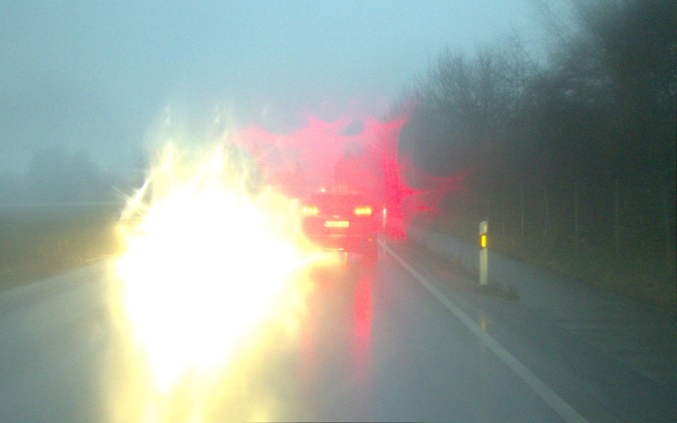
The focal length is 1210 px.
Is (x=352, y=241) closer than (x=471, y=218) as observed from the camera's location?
No

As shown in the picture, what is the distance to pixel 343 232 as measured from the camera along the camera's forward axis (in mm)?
24467

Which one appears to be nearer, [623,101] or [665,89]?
[665,89]

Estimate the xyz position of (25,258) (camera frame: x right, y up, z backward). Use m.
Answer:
(-7.11, -1.17, -27.67)

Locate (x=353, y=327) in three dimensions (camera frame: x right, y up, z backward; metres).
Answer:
(0.34, -2.42, -24.51)

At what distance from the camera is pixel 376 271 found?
2449cm

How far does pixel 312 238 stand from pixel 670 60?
26.0ft

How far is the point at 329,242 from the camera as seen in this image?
80.5 feet

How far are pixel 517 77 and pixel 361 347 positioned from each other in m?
20.0

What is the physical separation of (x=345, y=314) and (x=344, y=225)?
5.93 feet

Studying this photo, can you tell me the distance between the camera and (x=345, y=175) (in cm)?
2454

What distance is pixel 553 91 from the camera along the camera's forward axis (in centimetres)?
3358

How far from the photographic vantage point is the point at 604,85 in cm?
3160

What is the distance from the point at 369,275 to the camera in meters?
24.5

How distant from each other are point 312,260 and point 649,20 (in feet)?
26.7

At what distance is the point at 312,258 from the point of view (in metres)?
24.6

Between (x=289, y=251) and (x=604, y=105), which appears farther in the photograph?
(x=604, y=105)

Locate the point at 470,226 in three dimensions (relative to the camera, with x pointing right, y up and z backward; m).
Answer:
(2.24, -0.33, -20.19)

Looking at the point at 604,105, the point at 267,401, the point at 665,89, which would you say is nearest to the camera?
the point at 267,401

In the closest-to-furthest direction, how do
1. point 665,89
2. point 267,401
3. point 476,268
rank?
point 267,401
point 476,268
point 665,89

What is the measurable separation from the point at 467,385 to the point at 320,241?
15032mm

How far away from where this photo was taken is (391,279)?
24534 mm

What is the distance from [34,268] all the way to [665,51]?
1353 centimetres
